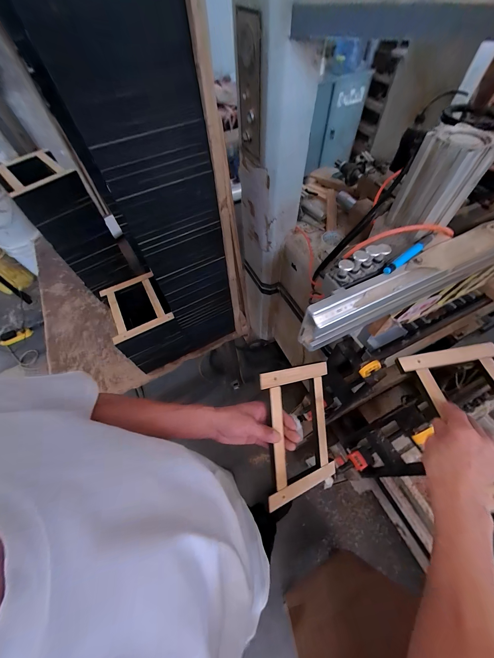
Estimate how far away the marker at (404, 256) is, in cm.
34.7
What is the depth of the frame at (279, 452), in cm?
46.3
